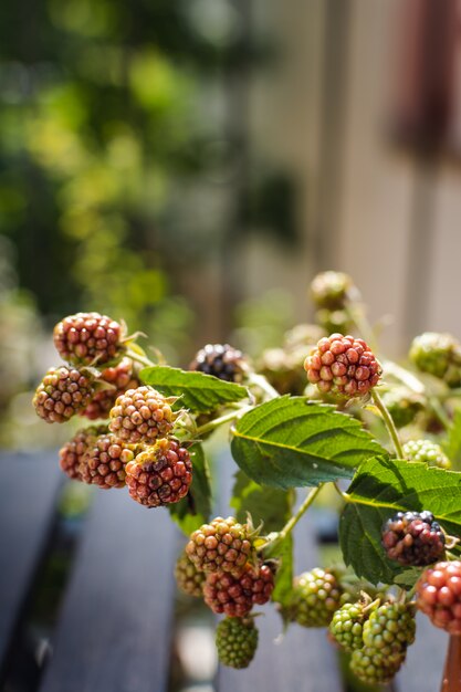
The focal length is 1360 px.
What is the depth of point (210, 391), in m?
0.358
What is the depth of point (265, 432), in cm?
35.4
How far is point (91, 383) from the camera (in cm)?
35.8
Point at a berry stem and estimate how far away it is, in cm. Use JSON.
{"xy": [291, 522], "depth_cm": 35.7}
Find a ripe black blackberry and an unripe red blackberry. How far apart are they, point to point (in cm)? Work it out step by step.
Ripe black blackberry: at (414, 538), depth ≈ 32.2 cm
Unripe red blackberry: at (343, 366), depth ≈ 33.5 cm
Gap in the image plane ≈ 4.4 cm
Depth gap = 33.5 − 32.2 = 1.3 cm
Total distance = √(gap in the image plane² + depth gap²) = √(4.4² + 1.3²) = 4.6 cm
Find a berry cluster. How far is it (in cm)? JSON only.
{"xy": [126, 410], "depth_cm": 32.8}
